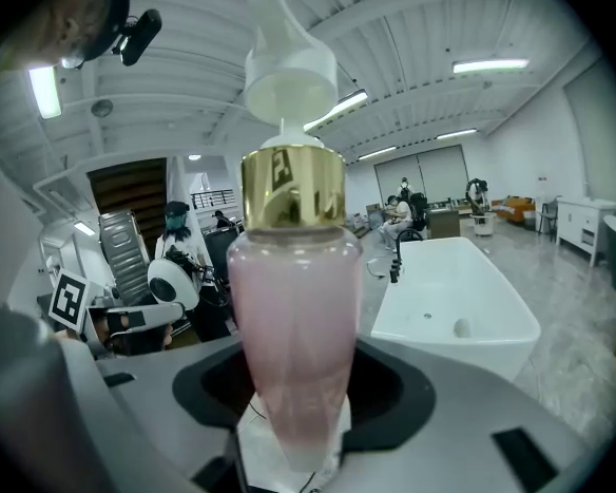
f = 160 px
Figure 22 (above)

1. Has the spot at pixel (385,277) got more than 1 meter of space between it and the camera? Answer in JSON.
{"answer": true}
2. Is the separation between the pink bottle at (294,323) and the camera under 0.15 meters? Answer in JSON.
{"answer": true}
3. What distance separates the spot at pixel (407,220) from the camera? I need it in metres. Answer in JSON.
{"answer_m": 2.94}
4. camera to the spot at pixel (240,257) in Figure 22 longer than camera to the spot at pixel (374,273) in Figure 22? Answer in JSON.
{"answer": false}
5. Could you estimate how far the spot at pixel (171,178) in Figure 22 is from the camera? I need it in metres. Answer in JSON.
{"answer_m": 2.20}
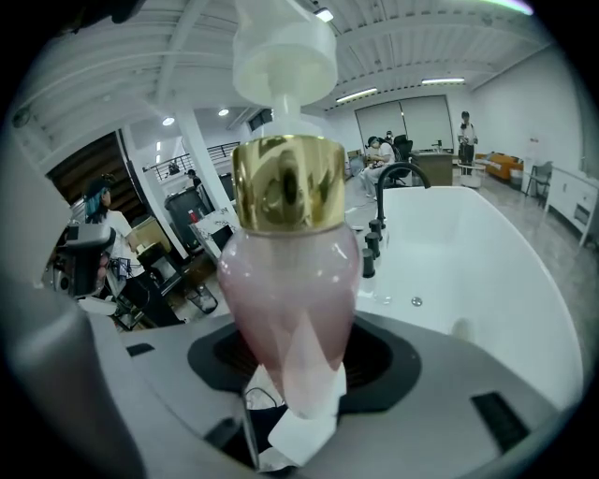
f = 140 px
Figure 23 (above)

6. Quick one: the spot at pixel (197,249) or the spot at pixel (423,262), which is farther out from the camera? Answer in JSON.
{"answer": "spot at pixel (197,249)"}
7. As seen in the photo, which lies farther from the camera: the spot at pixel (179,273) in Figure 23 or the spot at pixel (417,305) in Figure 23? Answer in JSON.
{"answer": "spot at pixel (179,273) in Figure 23"}
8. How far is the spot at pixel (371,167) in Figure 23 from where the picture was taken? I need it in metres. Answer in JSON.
{"answer_m": 2.29}
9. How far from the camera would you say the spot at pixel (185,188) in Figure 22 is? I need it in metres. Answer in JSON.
{"answer_m": 1.97}
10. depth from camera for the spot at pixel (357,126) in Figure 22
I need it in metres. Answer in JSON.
{"answer_m": 3.16}
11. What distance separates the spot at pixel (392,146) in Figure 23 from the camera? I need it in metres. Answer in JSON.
{"answer_m": 2.03}
